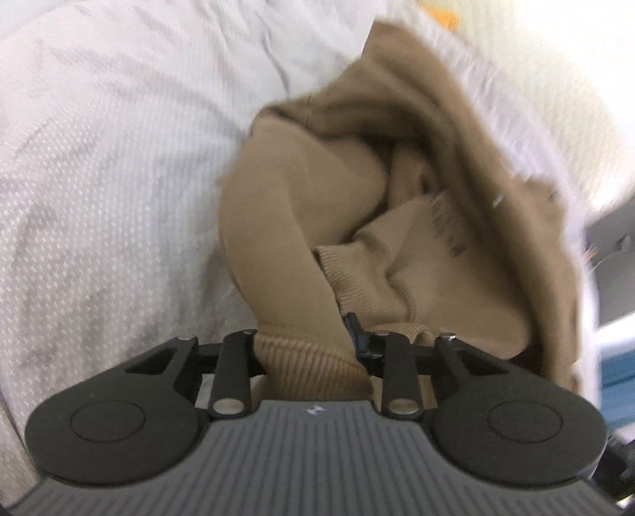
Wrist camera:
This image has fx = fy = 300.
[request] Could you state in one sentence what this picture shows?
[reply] The picture shows a black and grey gripper at the edge of a crumpled brown garment resting on a white fabric surface.
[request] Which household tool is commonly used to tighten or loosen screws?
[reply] A screwdriver
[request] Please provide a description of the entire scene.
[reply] A brown garment with ribbed edging lies bunched up on a white, textured fabric surface. A black and grey gripper occupies the lower part of the view, with its jaws positioned at the near edge of the garment. The background on the right is blurred and includes pale, grey and blue areas.
[request] Which is farther out, point x=91, y=222 or point x=224, y=114?
[reply] point x=224, y=114
[request] Give me the range from the camera to point x=66, y=202. Give it in inches.
[reply] about 5.6 inches
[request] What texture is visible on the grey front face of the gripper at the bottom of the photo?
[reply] Fine parallel vertical ridges
